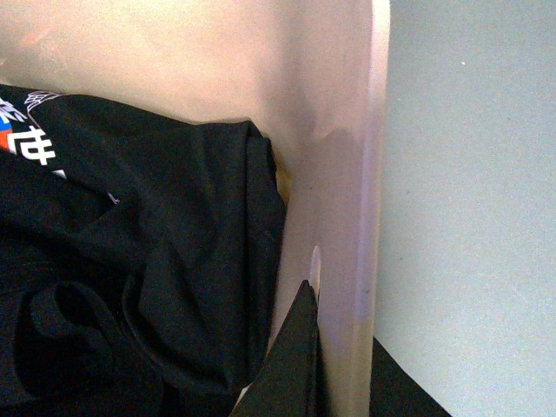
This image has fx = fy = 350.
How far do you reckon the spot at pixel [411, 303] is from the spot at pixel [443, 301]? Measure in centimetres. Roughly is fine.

Roughly 3 cm in a straight line.

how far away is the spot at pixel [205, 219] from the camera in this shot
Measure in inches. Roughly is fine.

It's about 8 in away.

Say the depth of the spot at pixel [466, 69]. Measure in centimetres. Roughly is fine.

Roughly 34 cm.

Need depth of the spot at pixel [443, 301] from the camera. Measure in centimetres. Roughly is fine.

Approximately 31 cm.

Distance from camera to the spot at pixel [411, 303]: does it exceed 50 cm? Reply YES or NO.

NO.

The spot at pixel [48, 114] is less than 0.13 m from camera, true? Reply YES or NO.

NO.

